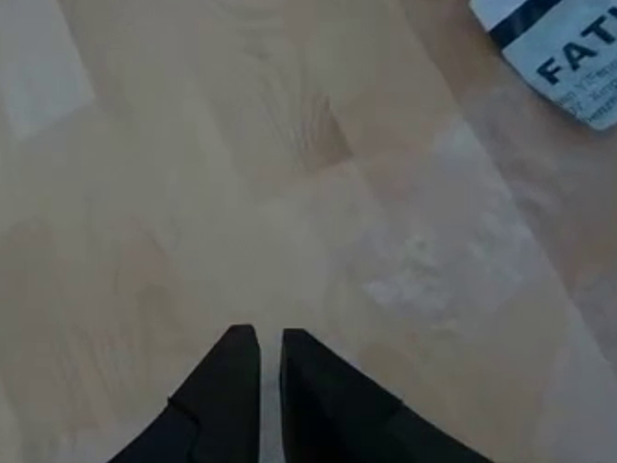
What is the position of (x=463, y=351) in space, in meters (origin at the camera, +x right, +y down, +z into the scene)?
(0.054, 0.043, 0.224)

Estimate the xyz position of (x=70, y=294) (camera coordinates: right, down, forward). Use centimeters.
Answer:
(-10.0, 2.6, 24.0)

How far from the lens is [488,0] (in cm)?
24.2

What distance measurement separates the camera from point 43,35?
263mm

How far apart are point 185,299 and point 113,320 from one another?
0.032 m

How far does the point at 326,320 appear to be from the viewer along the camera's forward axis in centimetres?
23.0

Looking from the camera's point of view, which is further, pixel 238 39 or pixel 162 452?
pixel 238 39

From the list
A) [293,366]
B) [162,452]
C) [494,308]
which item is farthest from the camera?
[494,308]

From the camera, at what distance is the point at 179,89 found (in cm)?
25.2

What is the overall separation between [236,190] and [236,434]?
0.598 ft

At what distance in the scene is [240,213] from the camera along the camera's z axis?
0.240 metres

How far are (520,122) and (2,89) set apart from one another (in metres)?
0.220

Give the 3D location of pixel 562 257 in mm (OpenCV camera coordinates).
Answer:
(87, 9, 228)

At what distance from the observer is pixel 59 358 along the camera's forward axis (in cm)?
23.5

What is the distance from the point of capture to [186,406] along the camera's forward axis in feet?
0.231

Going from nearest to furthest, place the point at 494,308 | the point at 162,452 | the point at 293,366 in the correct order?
the point at 162,452, the point at 293,366, the point at 494,308

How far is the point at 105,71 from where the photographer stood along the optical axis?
0.841 ft

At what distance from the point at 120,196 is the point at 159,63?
6.0 cm

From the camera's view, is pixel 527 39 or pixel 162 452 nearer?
pixel 162 452

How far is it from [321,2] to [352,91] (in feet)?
0.134

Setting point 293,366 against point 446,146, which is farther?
point 446,146

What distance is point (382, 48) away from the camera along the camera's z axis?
0.811ft

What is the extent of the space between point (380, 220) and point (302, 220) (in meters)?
0.029
